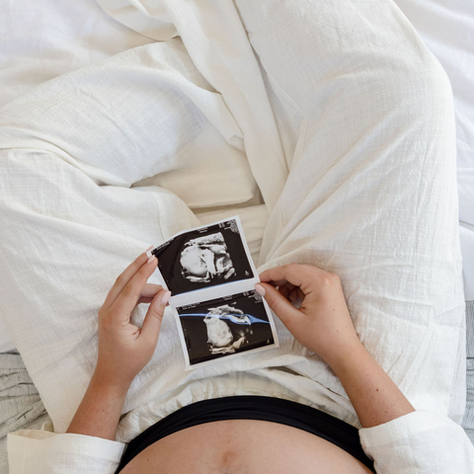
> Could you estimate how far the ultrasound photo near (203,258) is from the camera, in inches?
29.1 inches
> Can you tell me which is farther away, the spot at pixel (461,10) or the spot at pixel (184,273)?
the spot at pixel (461,10)
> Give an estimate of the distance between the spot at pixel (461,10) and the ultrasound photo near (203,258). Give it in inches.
19.3 inches
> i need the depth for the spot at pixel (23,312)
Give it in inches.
29.5 inches
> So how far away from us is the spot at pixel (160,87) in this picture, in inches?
31.5 inches
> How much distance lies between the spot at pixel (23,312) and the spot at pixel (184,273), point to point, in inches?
7.7 inches
